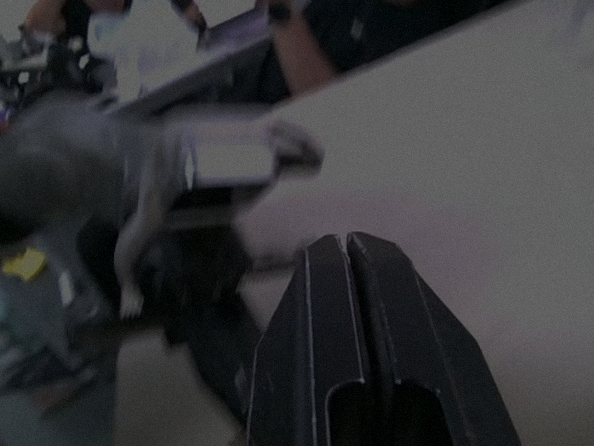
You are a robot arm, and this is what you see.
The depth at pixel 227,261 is 21.3 centimetres.
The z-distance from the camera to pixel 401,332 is 6.4 centimetres.
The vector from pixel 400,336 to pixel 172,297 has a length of 16.6 centimetres.
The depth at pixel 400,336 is 6.4 centimetres.
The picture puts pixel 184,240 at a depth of 21.0 centimetres.
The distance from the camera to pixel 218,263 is 21.1 centimetres.
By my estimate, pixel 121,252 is 22.3 centimetres from the camera.
